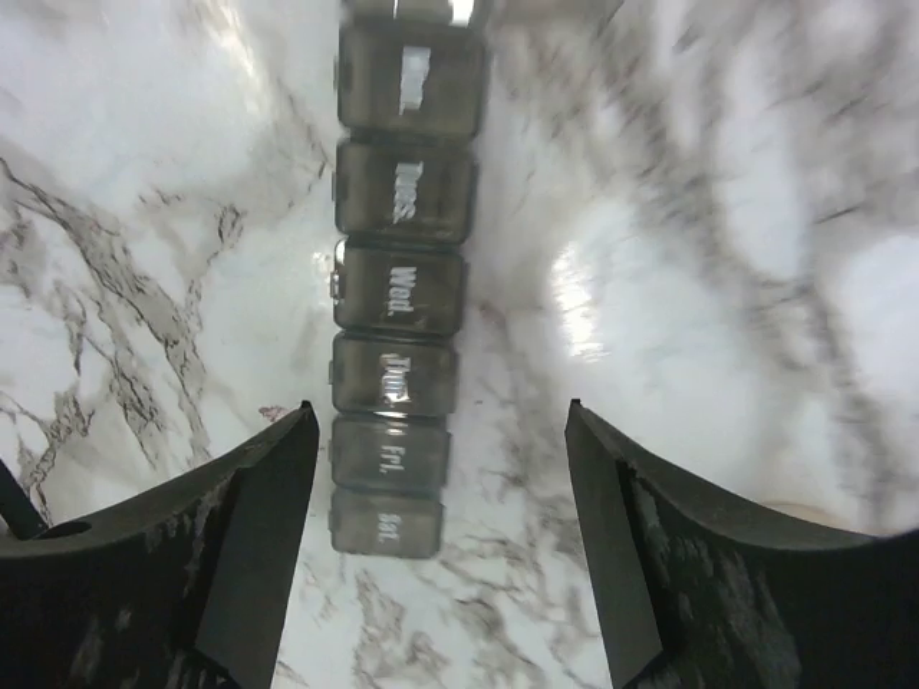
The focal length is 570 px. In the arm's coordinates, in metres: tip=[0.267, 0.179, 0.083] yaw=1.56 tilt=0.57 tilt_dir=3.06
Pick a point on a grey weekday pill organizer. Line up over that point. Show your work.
Grey weekday pill organizer: pixel (412, 63)
Spot straight below the gripper: (439, 365)
Offset right in the picture ~ -0.005 m
Offset up in the picture ~ 0.092 m
Picture right, in the arm's axes = (cos(yaw), sin(yaw)) = (cos(1.56), sin(1.56)) = (0.011, 1.000)
Picture up, in the arm's axes = (-sin(yaw), cos(yaw)) = (-1.000, 0.011)
Move = offset right * picture right + offset up * picture up = -0.005 * (0.011, 1.000) + 0.092 * (-1.000, 0.011) = (-0.092, -0.004) m
Goal = tip + move = (0.267, 0.179) + (-0.092, -0.004) = (0.175, 0.175) m
Distance to move = sqrt((-0.092)**2 + (-0.004)**2) = 0.092 m
Already lined up (within 0.02 m)? 0.092 >= 0.02, so no
